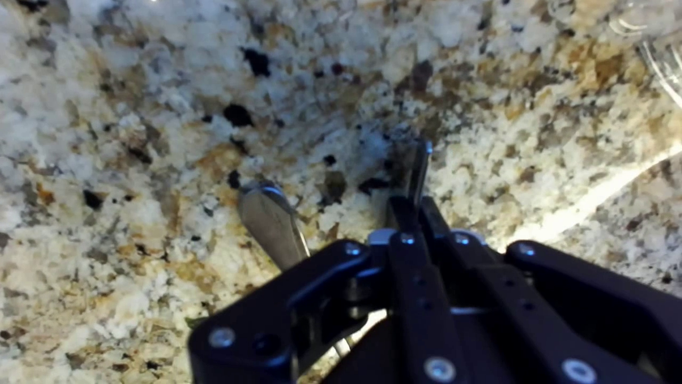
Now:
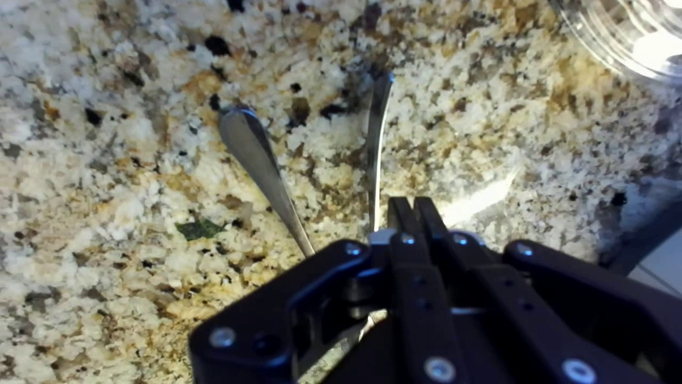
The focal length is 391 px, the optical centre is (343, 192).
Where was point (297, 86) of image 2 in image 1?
[331, 158]
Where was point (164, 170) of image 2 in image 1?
[173, 258]
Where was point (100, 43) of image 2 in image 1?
[102, 117]
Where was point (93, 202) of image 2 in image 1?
[91, 296]
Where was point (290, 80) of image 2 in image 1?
[323, 151]
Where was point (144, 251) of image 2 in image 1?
[149, 350]
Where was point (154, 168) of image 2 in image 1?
[162, 256]
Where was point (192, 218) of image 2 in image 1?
[205, 312]
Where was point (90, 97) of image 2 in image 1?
[90, 177]
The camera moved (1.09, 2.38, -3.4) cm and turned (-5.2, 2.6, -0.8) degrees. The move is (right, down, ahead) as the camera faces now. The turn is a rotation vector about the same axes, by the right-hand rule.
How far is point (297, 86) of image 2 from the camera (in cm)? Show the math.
Match in image 1: (331, 158)
Lens distortion: small
With the camera's turn undone = (331, 158) rotated by (5.2, -2.6, 0.8) degrees = (314, 121)
Parallax in y = 121 - 86 = 35 px
Pixels from centre = 121 - 192 = -71 px
Depth = (focal length · move down - pixels from centre · move ahead) / parallax = (391 · 2.38 - (-71) · (-3.4)) / 35 = (930.58 - 241.4) / 35 = 689.18 / 35 = 19.7 cm
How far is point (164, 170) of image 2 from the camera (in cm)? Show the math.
Match in image 1: (173, 258)
Lens distortion: small
With the camera's turn undone = (173, 258) rotated by (5.2, -2.6, 0.8) degrees = (153, 220)
Parallax in y = 220 - 170 = 50 px
Pixels from centre = 220 - 192 = 28 px
Depth = (focal length · move down - pixels from centre · move ahead) / parallax = (391 · 2.38 - 28 · (-3.4)) / 50 = (930.58 - (-95.2)) / 50 = 1025.78 / 50 = 20.5 cm
